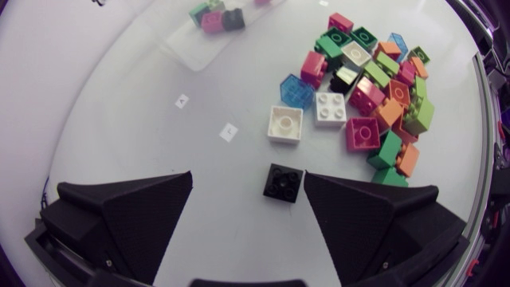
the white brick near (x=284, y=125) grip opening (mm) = 33
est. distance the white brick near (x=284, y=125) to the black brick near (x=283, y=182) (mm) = 57
